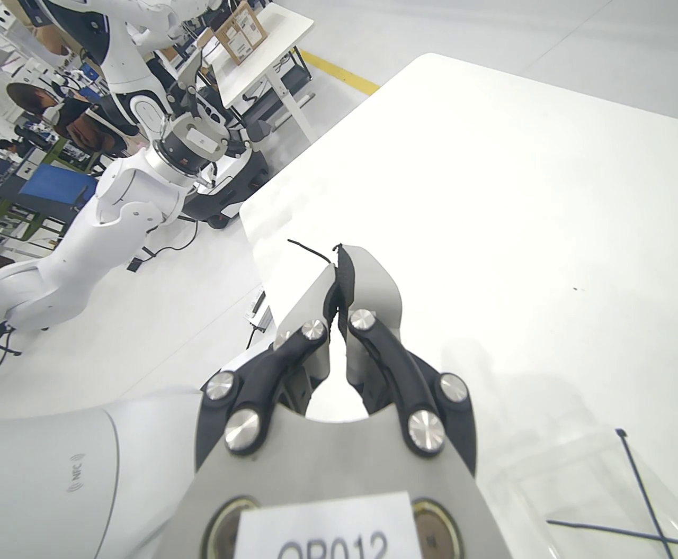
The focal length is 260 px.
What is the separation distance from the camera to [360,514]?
0.046 meters

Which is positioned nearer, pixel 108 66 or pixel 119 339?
pixel 108 66

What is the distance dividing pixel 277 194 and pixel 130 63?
1439 mm

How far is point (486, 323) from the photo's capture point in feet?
0.934

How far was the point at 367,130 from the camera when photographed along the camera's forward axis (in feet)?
1.694

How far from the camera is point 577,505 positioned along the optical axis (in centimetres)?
20.3

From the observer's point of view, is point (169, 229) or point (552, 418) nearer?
point (552, 418)

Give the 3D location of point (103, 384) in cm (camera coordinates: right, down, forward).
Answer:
(-197.2, 94.5, 192.1)

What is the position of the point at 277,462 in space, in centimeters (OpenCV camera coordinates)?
(-1.5, 4.5, 5.5)

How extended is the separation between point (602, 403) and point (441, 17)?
2320 mm

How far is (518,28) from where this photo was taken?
1261 millimetres

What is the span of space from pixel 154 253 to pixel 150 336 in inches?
36.51

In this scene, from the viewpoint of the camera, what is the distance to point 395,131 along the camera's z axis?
0.478 m

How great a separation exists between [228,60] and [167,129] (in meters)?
1.675

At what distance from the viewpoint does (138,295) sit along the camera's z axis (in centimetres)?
221.7

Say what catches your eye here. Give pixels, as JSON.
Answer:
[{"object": "zip tie", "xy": [309, 251]}]

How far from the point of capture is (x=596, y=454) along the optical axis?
0.687 feet

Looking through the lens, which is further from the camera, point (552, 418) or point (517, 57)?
point (517, 57)
